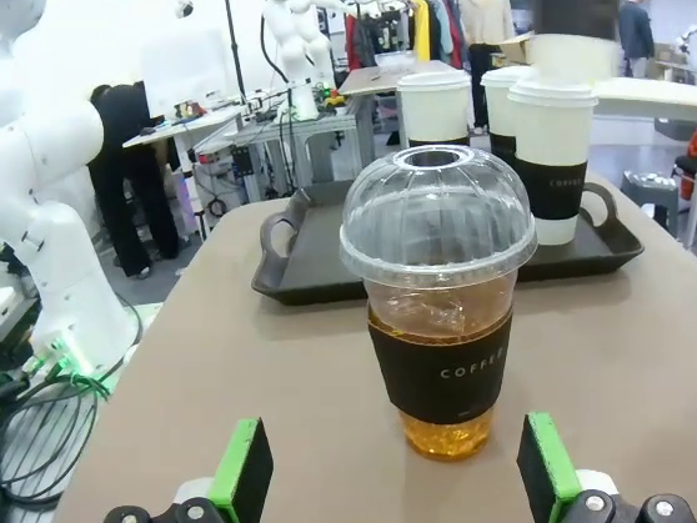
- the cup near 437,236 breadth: 7 centimetres
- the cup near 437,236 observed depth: 17 centimetres
